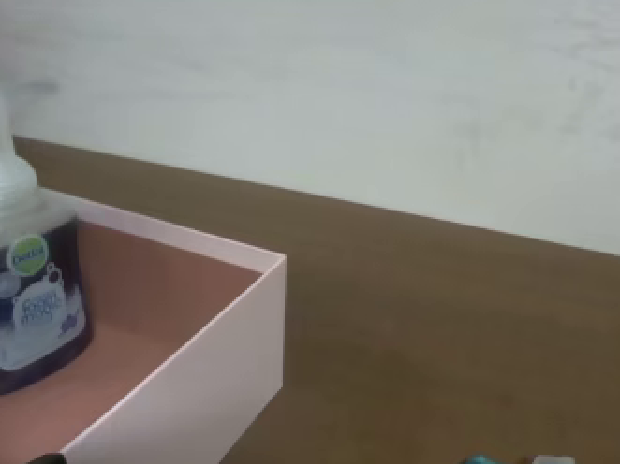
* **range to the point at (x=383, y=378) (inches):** 15.4
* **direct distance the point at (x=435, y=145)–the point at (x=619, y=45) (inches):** 7.3
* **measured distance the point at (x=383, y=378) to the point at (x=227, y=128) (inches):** 15.2
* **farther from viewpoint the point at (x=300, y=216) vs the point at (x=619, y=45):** point at (x=300, y=216)
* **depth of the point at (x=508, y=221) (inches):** 23.9
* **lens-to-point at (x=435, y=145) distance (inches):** 23.8
